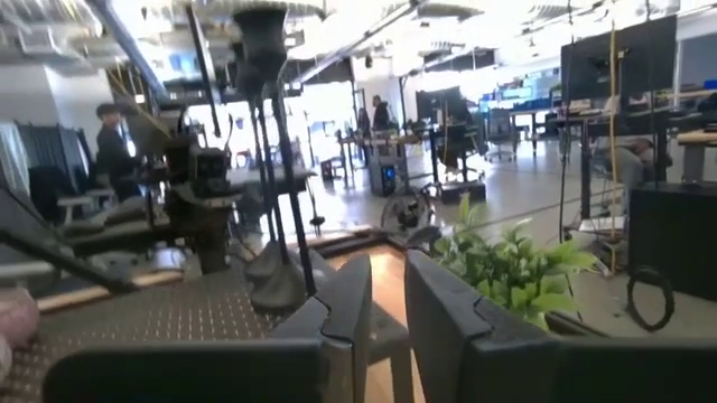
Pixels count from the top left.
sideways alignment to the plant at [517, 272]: 14.3 centimeters to the right
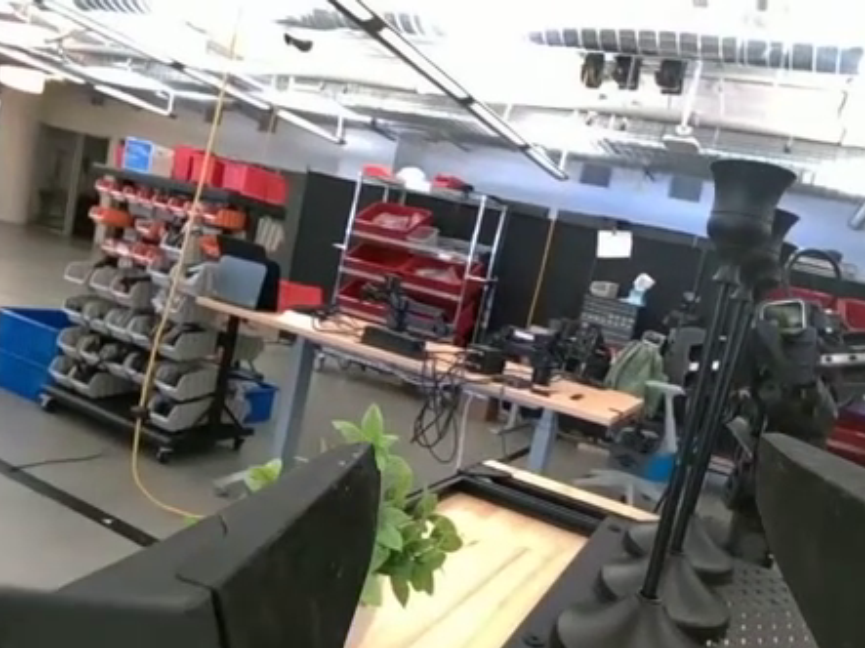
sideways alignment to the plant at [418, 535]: 7.3 centimeters to the left
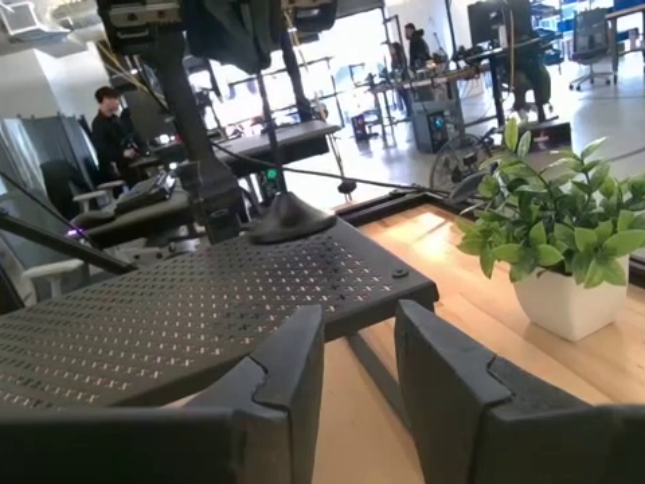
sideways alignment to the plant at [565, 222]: 17.1 centimeters to the right
